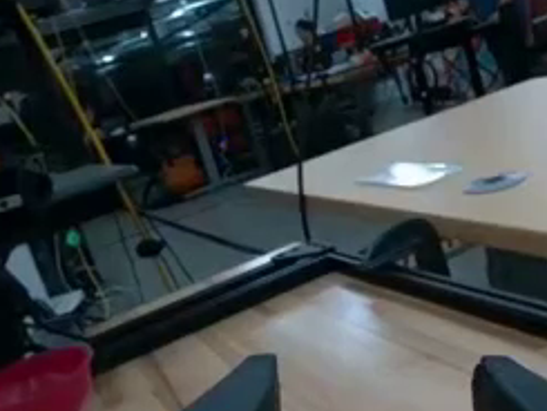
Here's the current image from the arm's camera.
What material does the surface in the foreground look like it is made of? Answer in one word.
Wood
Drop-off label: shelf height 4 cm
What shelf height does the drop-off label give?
The label gives a shelf height of 4 cm.
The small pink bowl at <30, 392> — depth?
0.65 meters
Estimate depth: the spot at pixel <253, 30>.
5.06 meters
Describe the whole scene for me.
The tilted view shows a light wooden tabletop edged with a black frame, with dark gripper fingers at the bottom and part of a reddish container at the left. Another pale table behind it holds a couple of flat items. The background is a dim, cluttered workspace with desks, cables and equipment.
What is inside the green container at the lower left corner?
The container there is pinkish red, not green.
